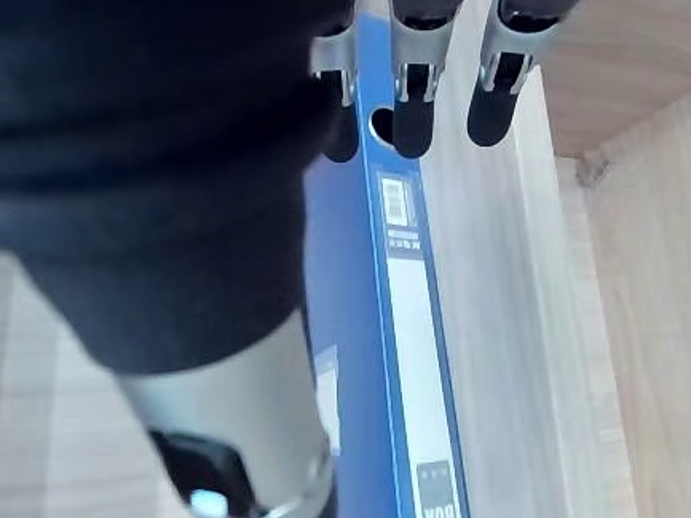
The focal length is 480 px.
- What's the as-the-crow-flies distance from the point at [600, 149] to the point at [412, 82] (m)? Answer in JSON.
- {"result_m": 0.549}
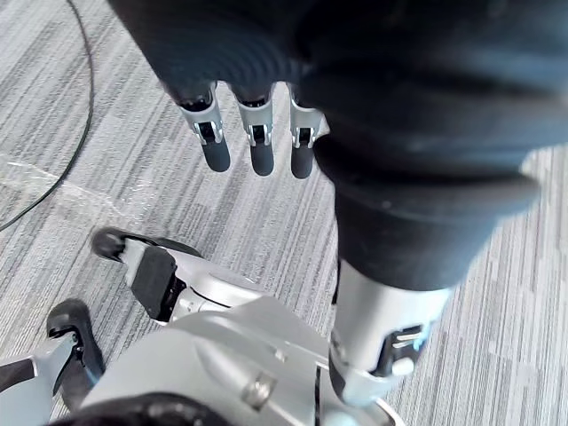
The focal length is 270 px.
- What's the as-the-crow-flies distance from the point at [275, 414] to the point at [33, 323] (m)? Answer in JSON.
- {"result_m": 0.557}
